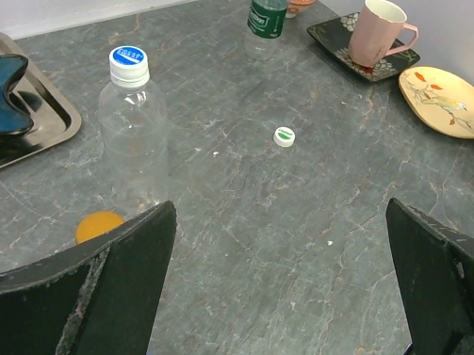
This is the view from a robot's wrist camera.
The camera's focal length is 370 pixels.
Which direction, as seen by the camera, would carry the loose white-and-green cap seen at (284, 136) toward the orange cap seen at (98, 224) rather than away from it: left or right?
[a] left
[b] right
[a]
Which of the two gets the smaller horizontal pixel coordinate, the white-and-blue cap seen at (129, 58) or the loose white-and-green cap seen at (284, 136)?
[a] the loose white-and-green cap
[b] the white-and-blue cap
[b]
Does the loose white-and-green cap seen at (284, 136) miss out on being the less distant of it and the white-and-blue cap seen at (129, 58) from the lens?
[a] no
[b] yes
[b]
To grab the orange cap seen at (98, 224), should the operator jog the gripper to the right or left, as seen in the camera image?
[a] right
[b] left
[b]
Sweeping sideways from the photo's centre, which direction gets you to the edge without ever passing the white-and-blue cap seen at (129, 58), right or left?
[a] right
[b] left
[a]
